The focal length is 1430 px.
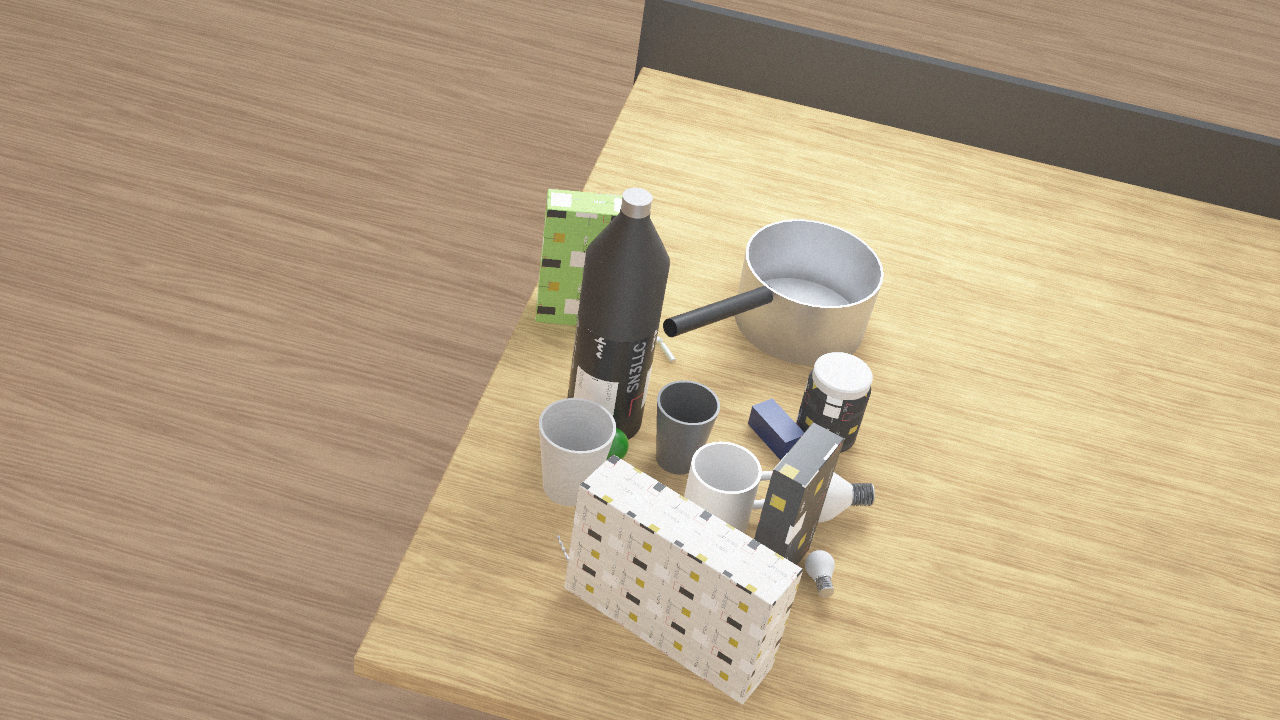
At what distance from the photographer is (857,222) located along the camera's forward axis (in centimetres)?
197.9

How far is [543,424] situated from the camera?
1.50m

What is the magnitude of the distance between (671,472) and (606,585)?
0.709 ft

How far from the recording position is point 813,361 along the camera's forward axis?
5.717ft

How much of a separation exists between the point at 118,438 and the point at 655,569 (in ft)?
5.46

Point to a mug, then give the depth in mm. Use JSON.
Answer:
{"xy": [726, 475], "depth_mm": 1549}

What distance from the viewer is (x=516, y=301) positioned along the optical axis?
311.2cm

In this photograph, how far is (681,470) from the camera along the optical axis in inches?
62.18

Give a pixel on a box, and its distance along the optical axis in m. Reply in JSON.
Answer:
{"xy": [568, 249], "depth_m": 1.666}

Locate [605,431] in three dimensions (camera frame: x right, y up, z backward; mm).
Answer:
(-36, -76, -1515)

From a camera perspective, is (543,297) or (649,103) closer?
(543,297)

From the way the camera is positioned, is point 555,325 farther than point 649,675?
Yes

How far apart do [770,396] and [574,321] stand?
0.835ft

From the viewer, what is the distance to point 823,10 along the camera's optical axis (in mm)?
4261

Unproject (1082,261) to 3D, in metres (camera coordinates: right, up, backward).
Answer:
(0.611, 0.136, -1.978)

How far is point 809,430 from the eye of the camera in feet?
4.64

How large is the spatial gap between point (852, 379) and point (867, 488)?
0.12 metres

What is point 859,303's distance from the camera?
5.562 feet

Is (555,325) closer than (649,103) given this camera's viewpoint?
Yes
